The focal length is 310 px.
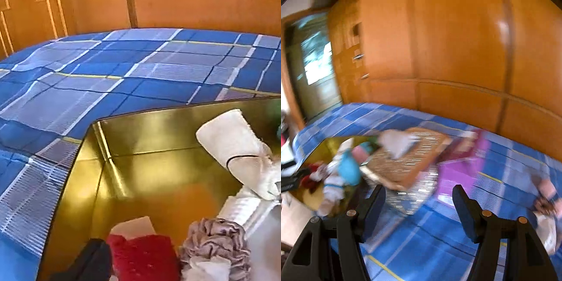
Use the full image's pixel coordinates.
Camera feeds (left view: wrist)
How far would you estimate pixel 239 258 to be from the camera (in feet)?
0.547

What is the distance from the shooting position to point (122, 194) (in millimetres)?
296

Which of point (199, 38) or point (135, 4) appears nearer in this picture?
point (199, 38)

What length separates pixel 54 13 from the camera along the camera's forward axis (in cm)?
134.0

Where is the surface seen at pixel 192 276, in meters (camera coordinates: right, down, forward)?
(0.028, 0.080, 0.166)

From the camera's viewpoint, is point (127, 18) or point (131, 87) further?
point (127, 18)

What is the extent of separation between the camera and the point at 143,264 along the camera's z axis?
180 millimetres

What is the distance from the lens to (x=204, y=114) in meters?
0.300

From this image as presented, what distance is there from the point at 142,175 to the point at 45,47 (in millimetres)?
587

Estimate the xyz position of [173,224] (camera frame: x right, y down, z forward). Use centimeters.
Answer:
(2.6, 7.1, 25.4)

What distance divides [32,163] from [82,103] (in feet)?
0.446

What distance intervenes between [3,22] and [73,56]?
122.3 centimetres

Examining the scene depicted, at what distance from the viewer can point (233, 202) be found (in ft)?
0.697

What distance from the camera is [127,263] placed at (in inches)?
7.17

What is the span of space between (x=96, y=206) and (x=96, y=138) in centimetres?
6.9

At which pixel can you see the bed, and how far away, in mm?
(58, 103), 483 mm

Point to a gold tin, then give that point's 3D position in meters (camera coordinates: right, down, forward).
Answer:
[119,168], at (-0.023, 0.029, 0.325)

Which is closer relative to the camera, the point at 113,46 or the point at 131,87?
the point at 131,87

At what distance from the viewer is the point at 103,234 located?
10.34 inches
